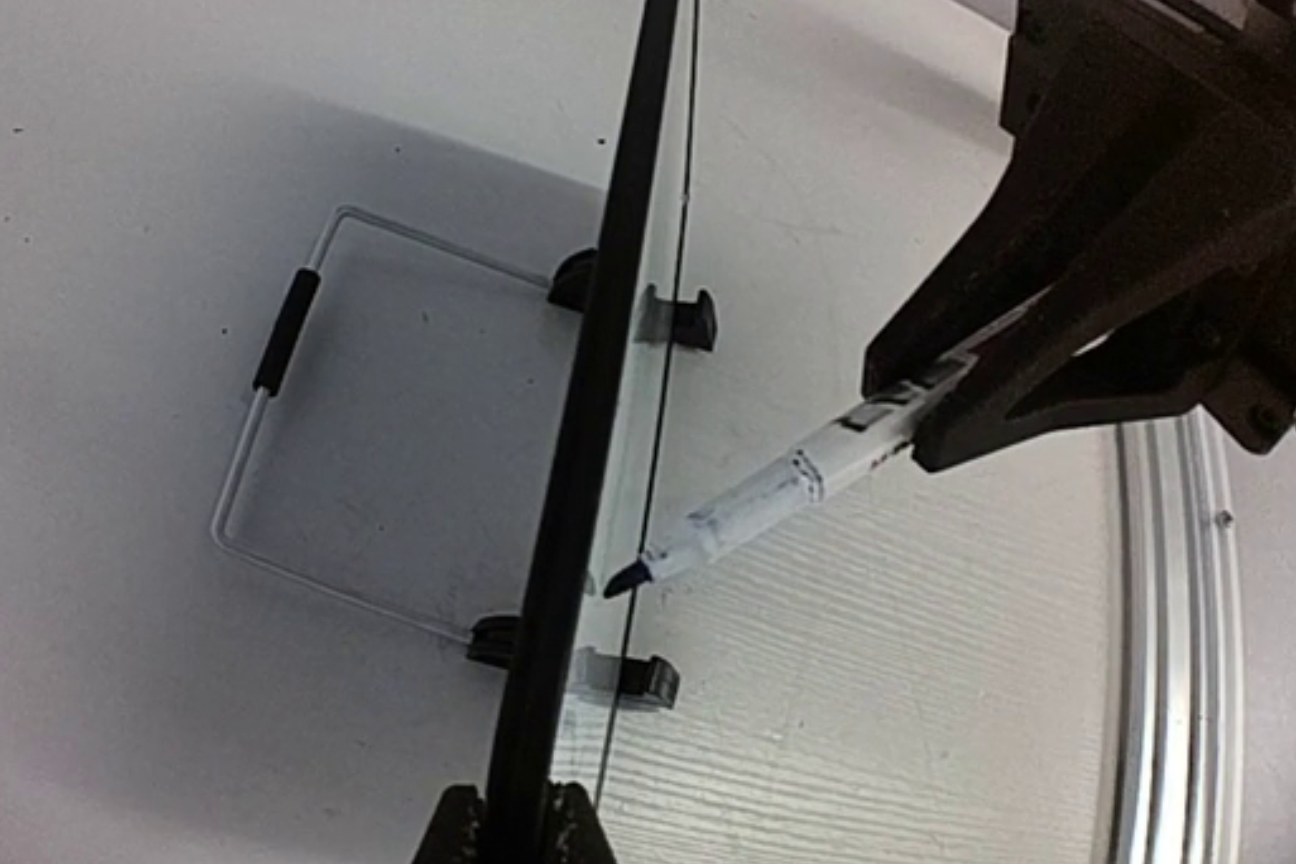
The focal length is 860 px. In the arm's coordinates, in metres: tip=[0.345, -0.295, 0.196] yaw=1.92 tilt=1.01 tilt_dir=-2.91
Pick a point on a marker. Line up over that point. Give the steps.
Marker: at (872, 430)
Spot straight below the gripper: (524, 812)
Offset right in the image ≈ 0.055 m
Offset up in the image ≈ 0.054 m
Image right, in the arm's axes = (cos(yaw), sin(yaw)) = (cos(1.92), sin(1.92)) = (-0.342, 0.940)
Image up, in the arm's axes = (-sin(yaw), cos(yaw)) = (-0.940, -0.342)
Move = offset right · image right + offset up · image up = 0.055 · (-0.342, 0.940) + 0.054 · (-0.940, -0.342) = (-0.070, 0.033) m
Goal = tip + move = (0.345, -0.295) + (-0.070, 0.033) = (0.275, -0.262) m
Length of the move = √((-0.070)² + 0.033²) = 0.077 m
Lined up before moving (within 0.02 m)? 0.077 ≥ 0.02, so no
